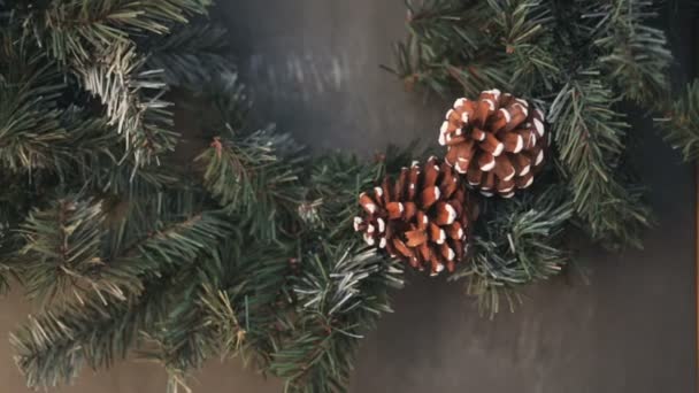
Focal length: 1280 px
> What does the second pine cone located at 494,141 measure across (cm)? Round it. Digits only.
5
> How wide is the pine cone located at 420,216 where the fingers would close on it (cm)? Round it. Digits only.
6
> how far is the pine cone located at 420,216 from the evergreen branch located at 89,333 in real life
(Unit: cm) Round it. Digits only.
18
